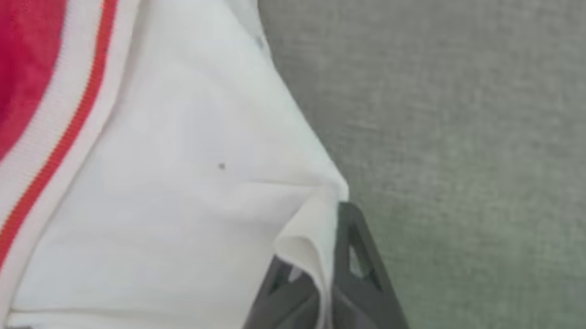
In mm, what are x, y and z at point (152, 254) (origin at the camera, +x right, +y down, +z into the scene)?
(-36, 23, 124)

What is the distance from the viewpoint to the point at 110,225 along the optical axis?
12.9cm

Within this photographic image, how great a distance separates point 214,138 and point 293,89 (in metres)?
0.029

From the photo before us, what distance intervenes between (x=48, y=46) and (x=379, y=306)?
0.387ft

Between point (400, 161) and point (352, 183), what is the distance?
0.015 metres

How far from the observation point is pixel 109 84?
0.420 ft

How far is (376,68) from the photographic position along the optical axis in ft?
0.436

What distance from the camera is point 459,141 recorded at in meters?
0.128

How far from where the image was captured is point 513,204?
12.5cm

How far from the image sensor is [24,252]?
13.1 centimetres

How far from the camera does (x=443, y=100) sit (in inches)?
5.11

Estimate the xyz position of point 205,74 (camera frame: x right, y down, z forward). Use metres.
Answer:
(-0.023, -0.024, 0.123)

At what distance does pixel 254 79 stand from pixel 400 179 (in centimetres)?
4.8

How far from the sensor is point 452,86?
0.130 metres

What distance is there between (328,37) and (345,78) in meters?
0.014

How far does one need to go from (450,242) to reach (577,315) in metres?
0.038

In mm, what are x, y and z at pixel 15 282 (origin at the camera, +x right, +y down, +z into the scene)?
(-76, 32, 132)

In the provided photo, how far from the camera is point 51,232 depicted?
0.132 metres
